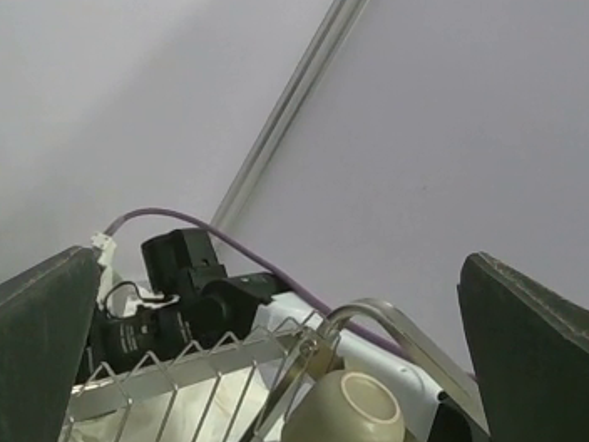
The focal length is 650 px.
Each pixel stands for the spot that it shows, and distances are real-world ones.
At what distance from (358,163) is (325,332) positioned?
50.4 cm

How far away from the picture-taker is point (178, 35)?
31.15 inches

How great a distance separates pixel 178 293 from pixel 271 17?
0.445 m

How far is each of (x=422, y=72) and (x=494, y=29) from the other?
109mm

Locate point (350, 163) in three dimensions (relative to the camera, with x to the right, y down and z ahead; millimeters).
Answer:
(80, -84, 940)

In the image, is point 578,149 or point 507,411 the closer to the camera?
point 507,411

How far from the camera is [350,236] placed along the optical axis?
942mm

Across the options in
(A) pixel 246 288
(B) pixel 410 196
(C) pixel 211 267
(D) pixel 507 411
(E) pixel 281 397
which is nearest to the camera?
(D) pixel 507 411

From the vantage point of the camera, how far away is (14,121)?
0.717m

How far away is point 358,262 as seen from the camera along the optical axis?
933 mm

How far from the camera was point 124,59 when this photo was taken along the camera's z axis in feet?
2.490

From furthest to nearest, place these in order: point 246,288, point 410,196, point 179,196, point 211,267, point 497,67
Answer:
point 179,196 > point 410,196 > point 497,67 > point 211,267 > point 246,288

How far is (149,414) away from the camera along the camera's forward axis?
2.438 feet

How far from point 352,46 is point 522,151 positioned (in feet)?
0.985

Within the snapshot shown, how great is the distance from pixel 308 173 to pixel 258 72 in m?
0.171

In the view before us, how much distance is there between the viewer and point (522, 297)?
11.5 cm

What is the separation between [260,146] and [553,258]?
471mm

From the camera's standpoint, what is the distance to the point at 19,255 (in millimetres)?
863

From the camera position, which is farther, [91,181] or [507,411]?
[91,181]

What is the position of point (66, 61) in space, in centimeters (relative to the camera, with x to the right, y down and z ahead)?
(-25.4, -17.8, 70.9)

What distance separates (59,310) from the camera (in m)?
0.128

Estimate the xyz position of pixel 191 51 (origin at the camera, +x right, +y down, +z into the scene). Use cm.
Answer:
(-13.2, -21.8, 82.0)

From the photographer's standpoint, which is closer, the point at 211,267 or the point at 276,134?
the point at 211,267
